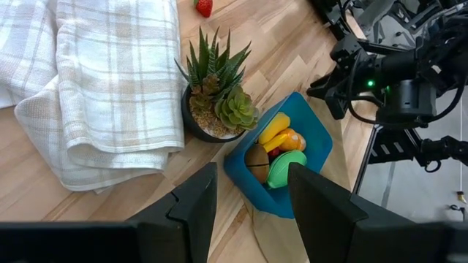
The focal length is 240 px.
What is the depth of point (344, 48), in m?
0.416
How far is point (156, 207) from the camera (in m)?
0.064
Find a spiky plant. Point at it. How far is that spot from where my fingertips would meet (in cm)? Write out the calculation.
Where the fingertips would meet: at (257, 175), depth ≈ 11.0 cm
Spiky plant: at (236, 112), depth ≈ 31.8 cm
Forward = object depth - fingertip depth = 31.8 - 11.0 = 20.8 cm
Right of the fingertips ≈ -0.9 cm
Down from the fingertips ≈ -4.8 cm
Distance = sqrt(forward^2 + right^2 + down^2) = sqrt(20.8^2 + (-0.9)^2 + (-4.8)^2) = 21.4 cm
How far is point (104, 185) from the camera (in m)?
0.261
